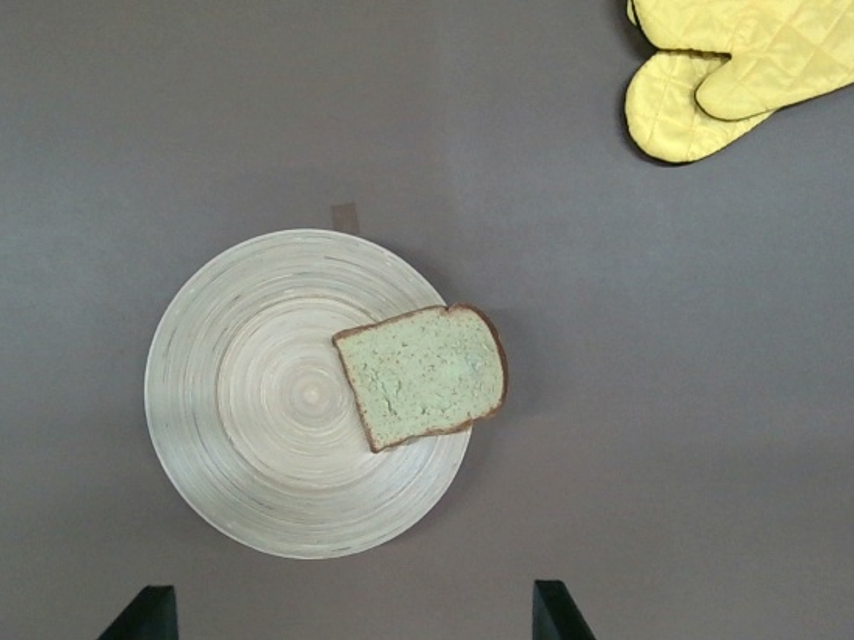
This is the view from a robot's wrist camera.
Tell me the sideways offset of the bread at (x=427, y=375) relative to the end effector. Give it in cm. Approximately 3.7 centimeters to the right.
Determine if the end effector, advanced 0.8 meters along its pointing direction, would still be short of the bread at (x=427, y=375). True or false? false
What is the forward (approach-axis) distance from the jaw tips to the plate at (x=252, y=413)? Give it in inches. Close to 16.2 inches.
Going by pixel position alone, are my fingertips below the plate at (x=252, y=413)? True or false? True.
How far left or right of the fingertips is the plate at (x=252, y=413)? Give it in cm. 12.8 centimeters to the left, more or less.
